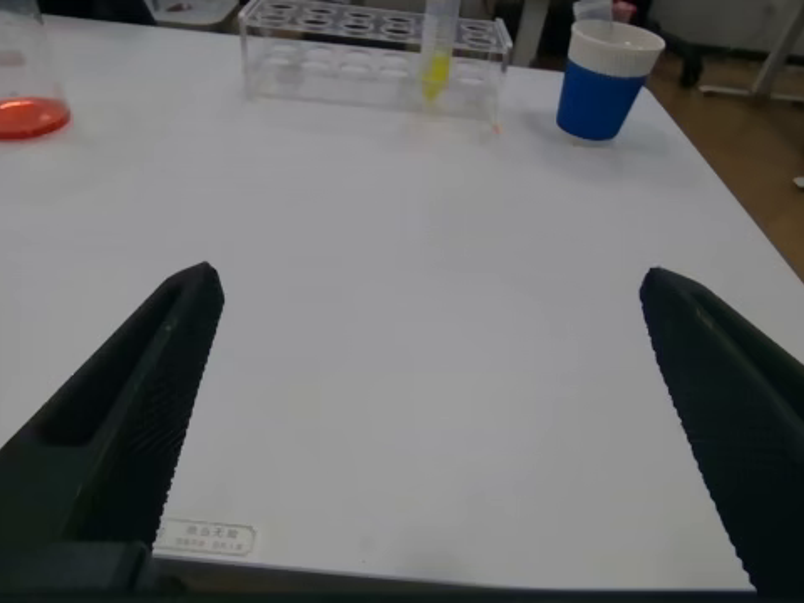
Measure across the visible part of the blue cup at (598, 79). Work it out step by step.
Physical span ≈ 6.4 cm
Edge pixels: (565, 74), (639, 87)
Apparent span = √((639 − 565)² + (87 − 74)²) = 75 px
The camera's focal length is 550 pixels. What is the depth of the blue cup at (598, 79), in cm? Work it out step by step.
Depth = focal length × physical span / apparent span = 550 × 6.4 / 75 = 46.9 cm
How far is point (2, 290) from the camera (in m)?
0.302
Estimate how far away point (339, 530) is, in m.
0.222
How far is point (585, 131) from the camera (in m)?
0.502
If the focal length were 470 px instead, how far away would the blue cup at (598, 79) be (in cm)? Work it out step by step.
Depth = focal length × physical span / apparent span = 470 × 6.4 / 75 = 40.1 cm
